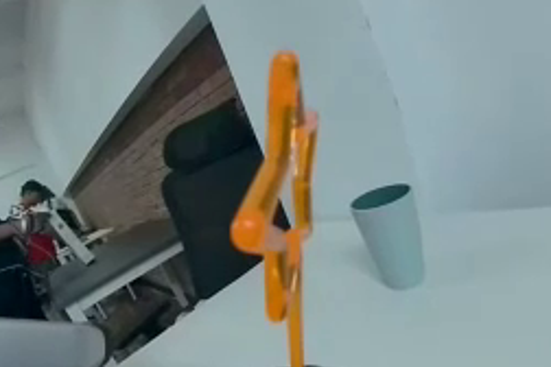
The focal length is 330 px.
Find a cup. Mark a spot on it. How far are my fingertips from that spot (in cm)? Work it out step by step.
Where the fingertips would meet: at (278, 364), depth ≈ 10.7 cm
Cup: at (390, 232), depth ≈ 37.3 cm
Ahead = object depth − fingertip depth = 37.3 − 10.7 = 26.6 cm
Right of the fingertips ≈ 11.3 cm
Down from the fingertips ≈ -2.6 cm
Distance = √(ahead² + right² + down²) = √(26.6² + 11.3² + (-2.6)²) = 29.0 cm
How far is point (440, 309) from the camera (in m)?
0.339
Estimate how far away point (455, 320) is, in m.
0.314
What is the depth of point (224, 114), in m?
1.030
